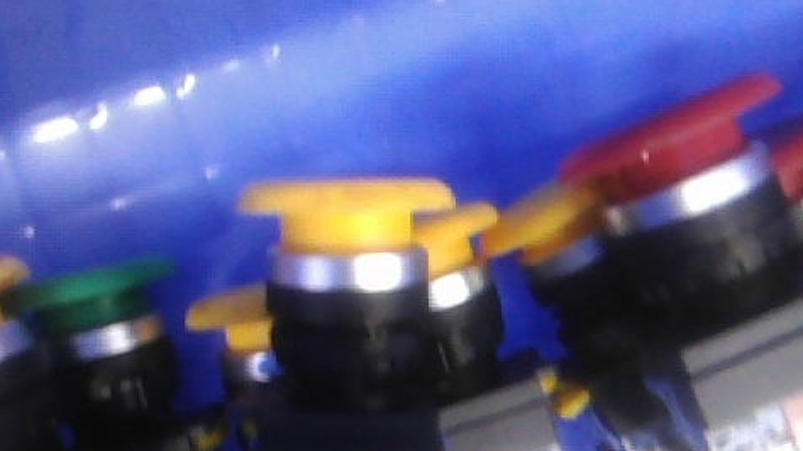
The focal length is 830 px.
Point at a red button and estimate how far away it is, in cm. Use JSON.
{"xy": [695, 134], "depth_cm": 13.6}
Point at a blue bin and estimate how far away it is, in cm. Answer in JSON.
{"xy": [70, 124], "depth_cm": 19.6}
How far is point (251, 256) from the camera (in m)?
0.196
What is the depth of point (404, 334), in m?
0.144
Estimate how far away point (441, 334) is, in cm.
17.0
